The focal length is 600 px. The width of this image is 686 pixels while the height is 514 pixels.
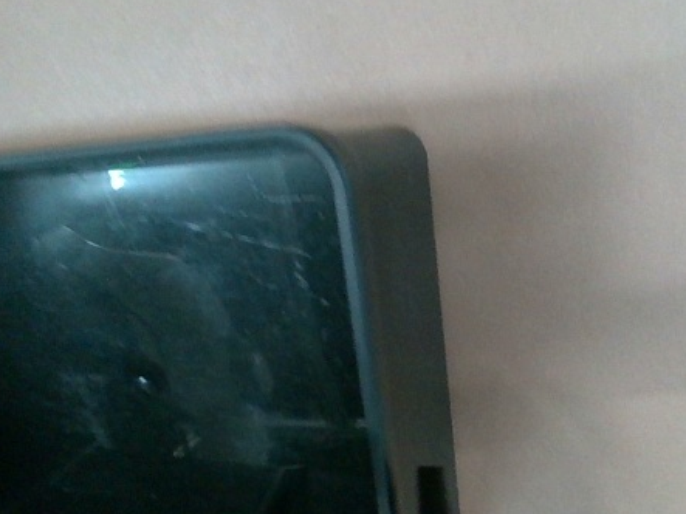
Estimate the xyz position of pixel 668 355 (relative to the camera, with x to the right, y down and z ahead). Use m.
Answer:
(0.115, 0.035, 0.200)

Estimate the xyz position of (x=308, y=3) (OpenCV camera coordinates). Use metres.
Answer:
(-0.011, -0.089, 0.215)

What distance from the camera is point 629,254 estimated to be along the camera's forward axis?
0.643 feet

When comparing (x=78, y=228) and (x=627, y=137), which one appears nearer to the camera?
(x=627, y=137)

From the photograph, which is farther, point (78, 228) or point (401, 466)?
point (78, 228)

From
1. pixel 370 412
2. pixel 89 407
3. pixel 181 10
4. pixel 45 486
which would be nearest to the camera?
pixel 370 412

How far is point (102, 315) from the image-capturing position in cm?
27.7

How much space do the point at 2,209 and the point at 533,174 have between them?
0.751 ft

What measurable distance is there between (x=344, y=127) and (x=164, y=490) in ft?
0.64

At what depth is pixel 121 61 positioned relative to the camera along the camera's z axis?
0.25 m

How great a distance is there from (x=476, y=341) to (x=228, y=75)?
0.454 feet

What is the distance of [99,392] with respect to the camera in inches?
11.52

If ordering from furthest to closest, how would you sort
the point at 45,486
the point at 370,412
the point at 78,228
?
the point at 45,486 > the point at 78,228 > the point at 370,412

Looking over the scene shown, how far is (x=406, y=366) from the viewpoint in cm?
16.7

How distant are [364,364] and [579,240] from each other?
0.335 feet

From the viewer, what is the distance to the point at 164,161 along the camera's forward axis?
240 millimetres

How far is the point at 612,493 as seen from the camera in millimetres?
222

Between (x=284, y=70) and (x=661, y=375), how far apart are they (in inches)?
6.92

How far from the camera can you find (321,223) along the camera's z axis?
22.2cm

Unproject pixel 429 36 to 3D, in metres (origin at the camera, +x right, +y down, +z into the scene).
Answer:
(0.029, -0.074, 0.202)

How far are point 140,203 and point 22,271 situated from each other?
7.9 centimetres

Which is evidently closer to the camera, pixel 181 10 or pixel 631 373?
pixel 631 373

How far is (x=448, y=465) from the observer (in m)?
0.22
